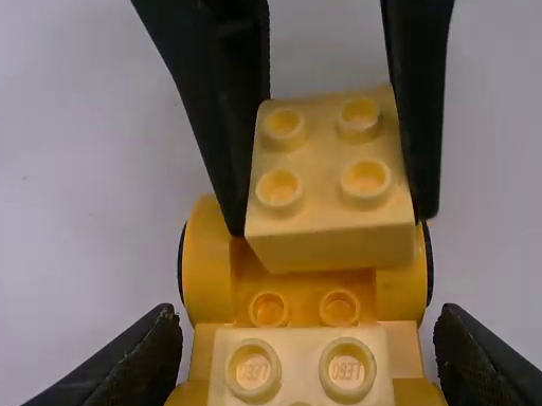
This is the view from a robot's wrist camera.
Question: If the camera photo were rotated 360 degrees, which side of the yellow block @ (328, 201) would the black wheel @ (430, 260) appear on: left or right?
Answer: right

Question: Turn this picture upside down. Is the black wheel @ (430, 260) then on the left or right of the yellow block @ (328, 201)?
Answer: left

